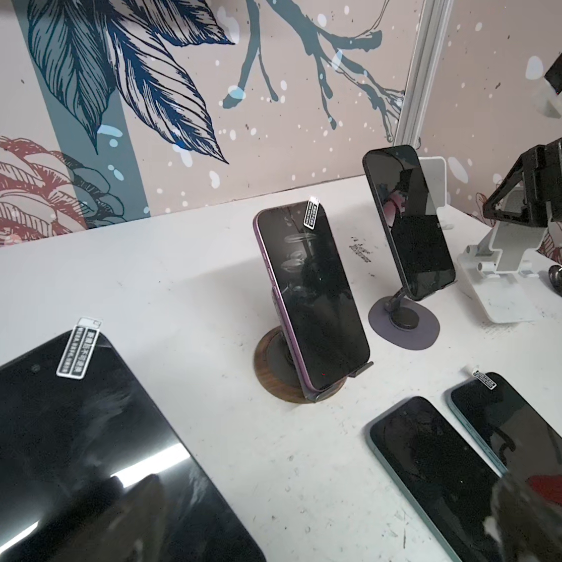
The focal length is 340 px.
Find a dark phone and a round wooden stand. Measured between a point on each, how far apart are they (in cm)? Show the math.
Dark phone: at (528, 451), depth ≈ 29.0 cm
Round wooden stand: at (276, 373), depth ≈ 31.5 cm
Offset in the image plane ≈ 22.6 cm
Depth offset = 31.5 - 29.0 = 2.5 cm
Straight-line distance = sqrt(offset in the image plane^2 + depth offset^2) = sqrt(22.6^2 + 2.5^2) = 22.7 cm
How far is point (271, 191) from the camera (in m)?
0.669
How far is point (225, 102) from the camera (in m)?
0.541
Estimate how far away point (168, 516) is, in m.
0.152
